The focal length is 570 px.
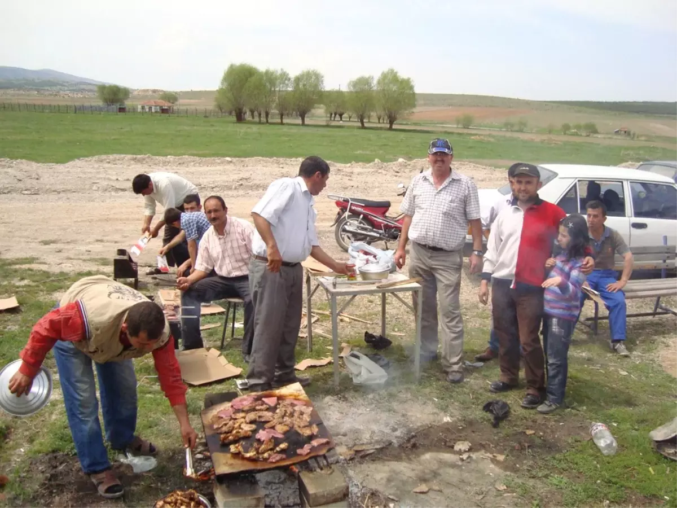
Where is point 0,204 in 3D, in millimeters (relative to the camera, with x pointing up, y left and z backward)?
(1193, 8066, -13562)

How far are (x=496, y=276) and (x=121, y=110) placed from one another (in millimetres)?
76877

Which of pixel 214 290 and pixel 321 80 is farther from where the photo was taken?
pixel 321 80

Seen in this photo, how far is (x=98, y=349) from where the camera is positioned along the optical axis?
11.0 ft

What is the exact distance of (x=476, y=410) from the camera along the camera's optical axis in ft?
15.9

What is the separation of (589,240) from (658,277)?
16.9ft

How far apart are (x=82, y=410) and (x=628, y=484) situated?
3620 millimetres

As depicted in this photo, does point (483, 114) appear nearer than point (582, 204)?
No

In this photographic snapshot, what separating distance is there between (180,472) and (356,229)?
21.7 ft

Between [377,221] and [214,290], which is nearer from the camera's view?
[214,290]

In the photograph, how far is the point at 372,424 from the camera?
14.9ft

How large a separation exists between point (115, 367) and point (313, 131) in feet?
143

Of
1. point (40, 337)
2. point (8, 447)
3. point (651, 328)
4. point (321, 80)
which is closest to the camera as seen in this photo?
point (40, 337)

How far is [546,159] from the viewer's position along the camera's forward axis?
24.8m

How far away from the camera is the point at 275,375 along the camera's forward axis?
198 inches

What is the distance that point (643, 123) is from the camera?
52.5 metres

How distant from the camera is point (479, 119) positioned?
68.0 metres

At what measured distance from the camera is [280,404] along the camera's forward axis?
12.7ft

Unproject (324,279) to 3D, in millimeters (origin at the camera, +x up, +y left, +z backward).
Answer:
(-241, 130, -5324)

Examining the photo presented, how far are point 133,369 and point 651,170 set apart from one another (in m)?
11.6

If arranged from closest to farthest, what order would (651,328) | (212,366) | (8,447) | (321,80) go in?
(8,447)
(212,366)
(651,328)
(321,80)

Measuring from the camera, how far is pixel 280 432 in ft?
11.5

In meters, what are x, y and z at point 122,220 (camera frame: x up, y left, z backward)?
(0.73, 4.71, -12.35)
